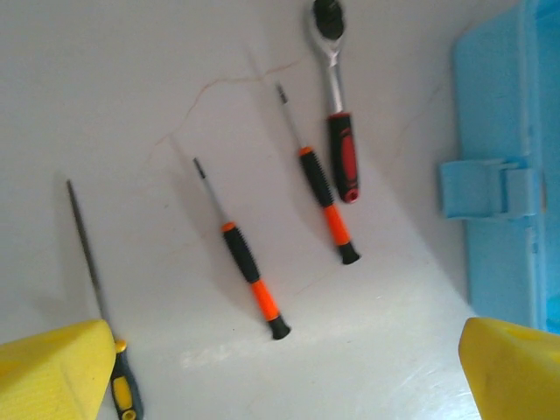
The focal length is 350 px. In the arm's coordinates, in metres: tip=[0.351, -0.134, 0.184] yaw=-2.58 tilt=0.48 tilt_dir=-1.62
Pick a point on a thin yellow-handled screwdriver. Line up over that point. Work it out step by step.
Thin yellow-handled screwdriver: at (87, 254)
Going straight down, the gripper lands at: (221, 246)
Error right in the image ≈ -0.087 m
Error up in the image ≈ -0.001 m
Image right, in the arm's axes = (cos(yaw), sin(yaw)) = (cos(-2.58), sin(-2.58)) = (-0.846, -0.533)
Image up, in the arm's axes = (-sin(yaw), cos(yaw)) = (0.533, -0.846)
Move = error right × image right + error up × image up = -0.087 × (-0.846, -0.533) + (-0.001) × (0.533, -0.846) = (0.073, 0.047) m
Target = tip + move = (0.351, -0.134) + (0.073, 0.047) = (0.424, -0.087) m
Distance to move = √(0.073² + 0.047²) = 0.087 m
Lined up already (within 0.02 m)? 0.087 ≥ 0.02, so no
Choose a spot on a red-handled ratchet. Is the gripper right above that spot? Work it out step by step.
Red-handled ratchet: at (337, 131)
Going straight down, the gripper lands at: (221, 246)
Error right in the image ≈ 0.083 m
Error up in the image ≈ 0.081 m
Image right, in the arm's axes = (cos(yaw), sin(yaw)) = (cos(-2.58), sin(-2.58)) = (-0.846, -0.533)
Image up, in the arm's axes = (-sin(yaw), cos(yaw)) = (0.533, -0.846)
Move = error right × image right + error up × image up = 0.083 × (-0.846, -0.533) + 0.081 × (0.533, -0.846) = (-0.027, -0.113) m
Target = tip + move = (0.351, -0.134) + (-0.027, -0.113) = (0.324, -0.247) m
Distance to move = √((-0.027)² + (-0.113)²) = 0.116 m
Lined up (within 0.02 m)? 0.116 ≥ 0.02, so no
